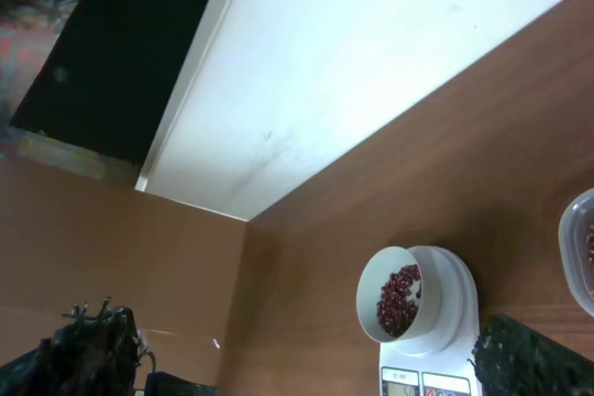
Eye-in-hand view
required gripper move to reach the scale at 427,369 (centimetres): 14 to the right; 30 down; 24 forward
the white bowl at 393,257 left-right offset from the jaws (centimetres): 11 to the right
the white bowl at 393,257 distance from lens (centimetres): 48
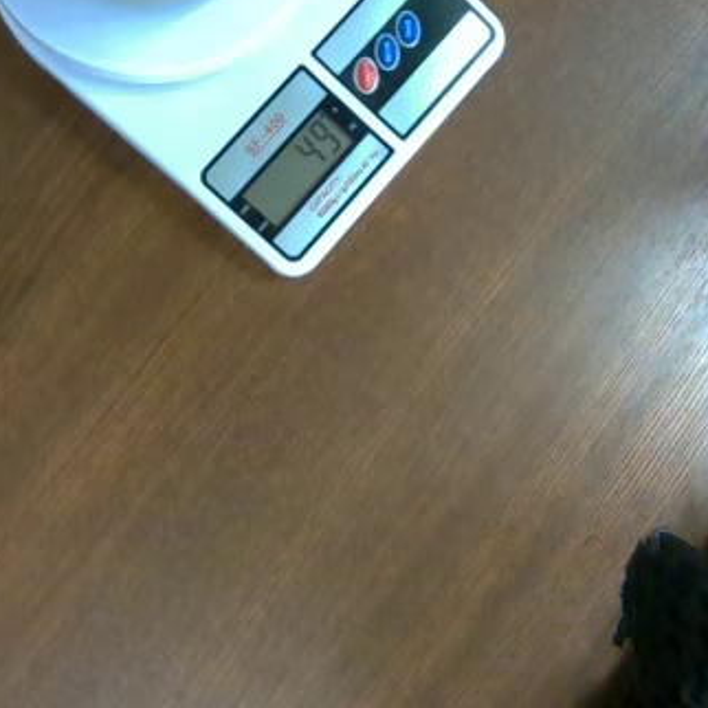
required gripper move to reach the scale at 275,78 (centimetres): 1 to the left; 3 up; 25 forward
